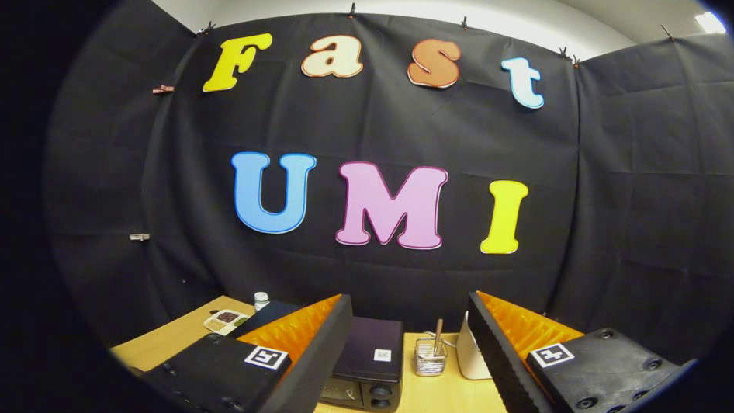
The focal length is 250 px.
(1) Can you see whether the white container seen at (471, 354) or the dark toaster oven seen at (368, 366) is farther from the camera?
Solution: white container
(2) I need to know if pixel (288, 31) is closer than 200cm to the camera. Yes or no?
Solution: yes
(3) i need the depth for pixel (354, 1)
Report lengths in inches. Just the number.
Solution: 33.3
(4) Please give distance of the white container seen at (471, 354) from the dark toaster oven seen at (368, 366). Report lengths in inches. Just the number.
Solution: 11.1
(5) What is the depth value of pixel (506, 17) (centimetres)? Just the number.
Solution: 79.8
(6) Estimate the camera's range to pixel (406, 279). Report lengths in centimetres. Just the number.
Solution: 84.8
